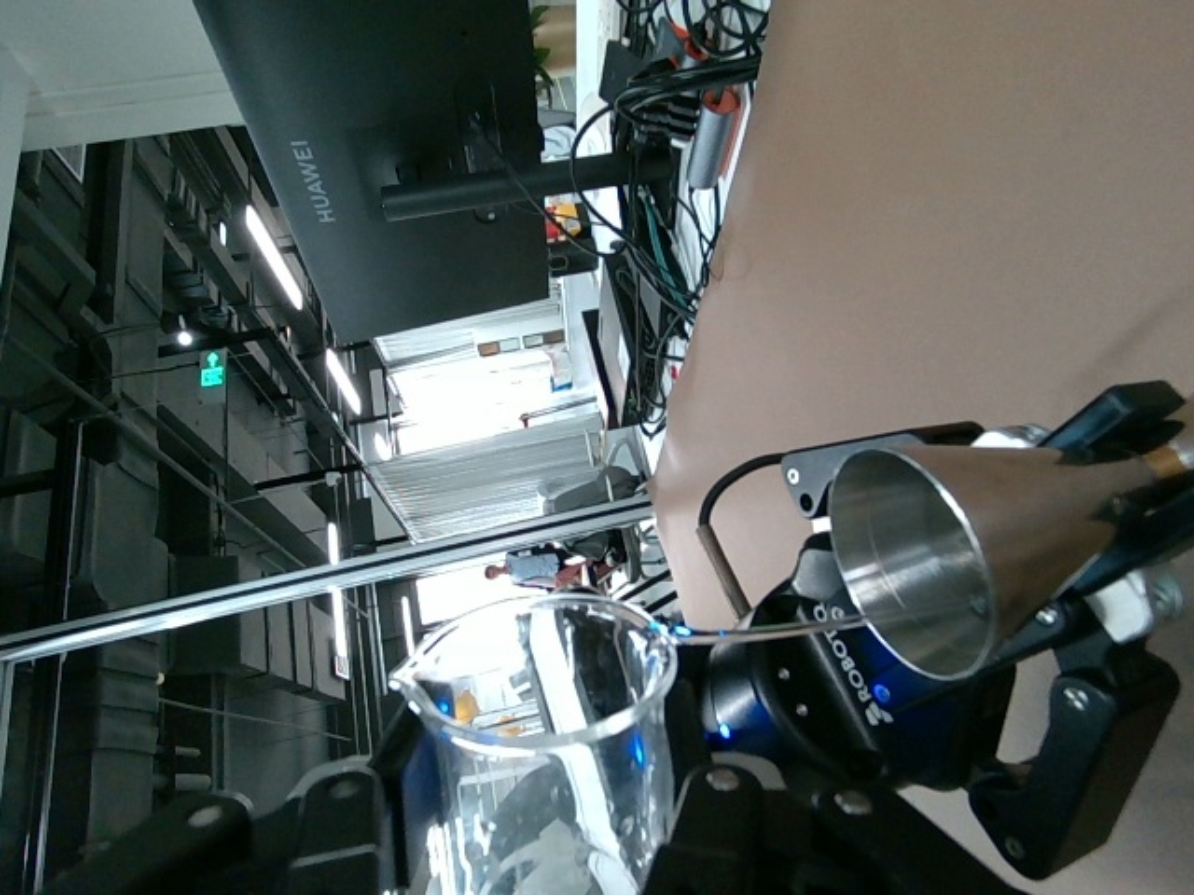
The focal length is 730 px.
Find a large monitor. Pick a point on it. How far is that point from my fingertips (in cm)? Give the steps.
Where the fingertips would meet: at (554, 713), depth ~ 16.4 cm
Large monitor: at (366, 97), depth ~ 76.1 cm
Forward = object depth - fingertip depth = 76.1 - 16.4 = 59.7 cm
Right of the fingertips ~ -23.9 cm
Down from the fingertips ~ -43.4 cm
Total distance = sqrt(forward**2 + right**2 + down**2) = sqrt(59.7**2 + (-23.9)**2 + (-43.4)**2) = 77.6 cm
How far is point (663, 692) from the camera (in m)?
0.138
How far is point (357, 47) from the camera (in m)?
0.723
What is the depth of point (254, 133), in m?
0.765
